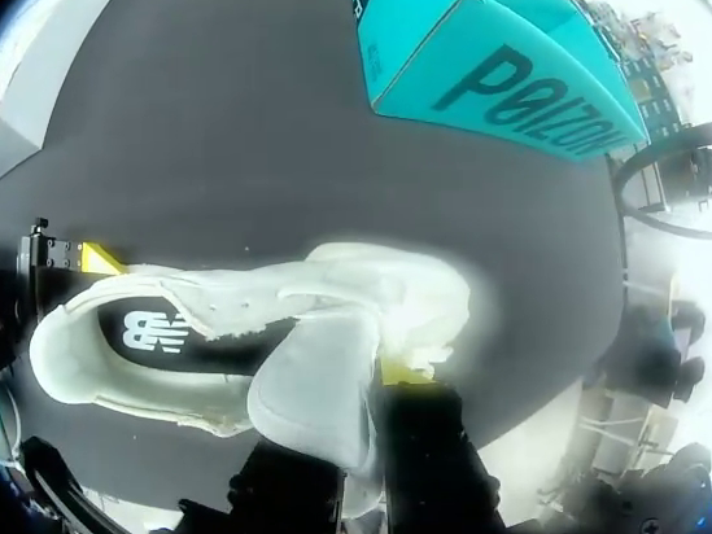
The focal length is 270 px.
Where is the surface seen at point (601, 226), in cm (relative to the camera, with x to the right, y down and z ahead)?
(46.9, -7.3, 36.4)

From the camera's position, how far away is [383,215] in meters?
0.227

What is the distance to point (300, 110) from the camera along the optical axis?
20.7 cm

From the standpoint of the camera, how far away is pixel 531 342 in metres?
0.286

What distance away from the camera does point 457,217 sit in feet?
0.820

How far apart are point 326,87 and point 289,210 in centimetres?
12.4

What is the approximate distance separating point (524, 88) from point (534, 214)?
17.3cm

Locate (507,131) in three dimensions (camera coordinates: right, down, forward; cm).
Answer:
(17.5, -15.7, 25.4)

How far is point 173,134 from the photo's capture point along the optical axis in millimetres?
173

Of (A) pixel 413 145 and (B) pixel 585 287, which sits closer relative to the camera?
(A) pixel 413 145

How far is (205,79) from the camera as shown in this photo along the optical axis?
17.9cm

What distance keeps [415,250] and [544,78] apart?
196mm

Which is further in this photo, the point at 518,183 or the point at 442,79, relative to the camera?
the point at 518,183

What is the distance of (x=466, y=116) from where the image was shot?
0.745ft

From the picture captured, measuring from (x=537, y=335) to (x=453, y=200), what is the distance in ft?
0.697

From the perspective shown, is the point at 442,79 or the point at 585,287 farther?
the point at 585,287

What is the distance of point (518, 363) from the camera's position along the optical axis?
0.914ft

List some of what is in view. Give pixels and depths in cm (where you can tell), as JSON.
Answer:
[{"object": "tongue", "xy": [315, 395]}, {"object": "insole", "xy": [160, 332], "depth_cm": 13.7}]
